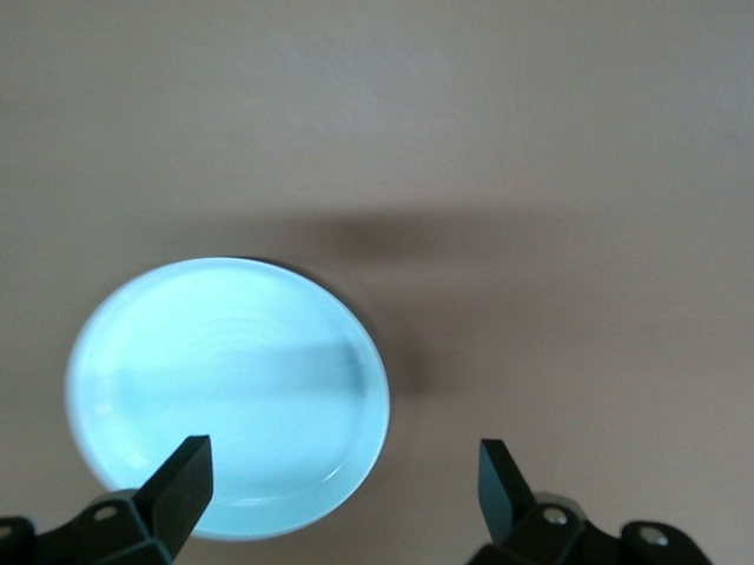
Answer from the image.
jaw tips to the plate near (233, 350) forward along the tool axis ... 11.2 centimetres
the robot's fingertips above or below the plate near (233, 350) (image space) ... below
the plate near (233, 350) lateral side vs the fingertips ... left
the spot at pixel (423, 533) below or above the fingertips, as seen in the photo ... below
